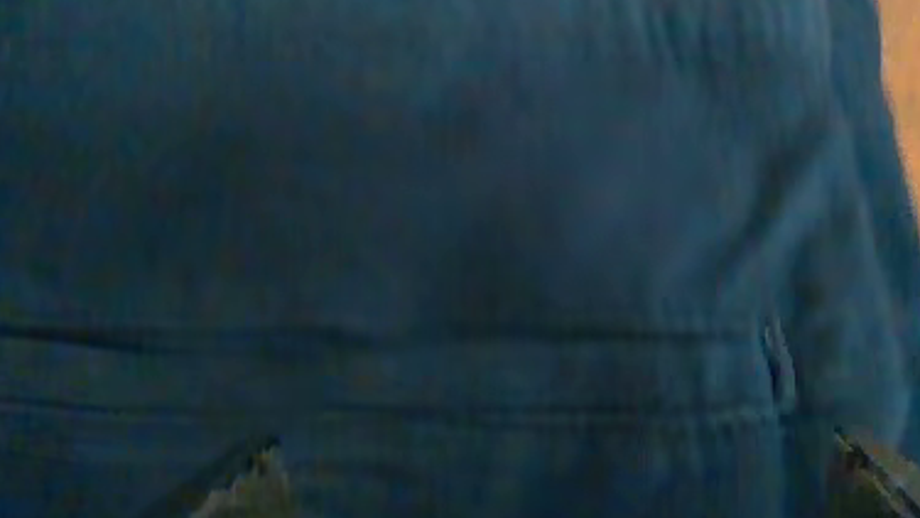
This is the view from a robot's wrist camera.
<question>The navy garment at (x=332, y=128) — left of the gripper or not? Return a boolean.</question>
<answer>True</answer>
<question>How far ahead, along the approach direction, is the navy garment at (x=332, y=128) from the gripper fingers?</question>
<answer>The navy garment at (x=332, y=128): 0.105 m.</answer>
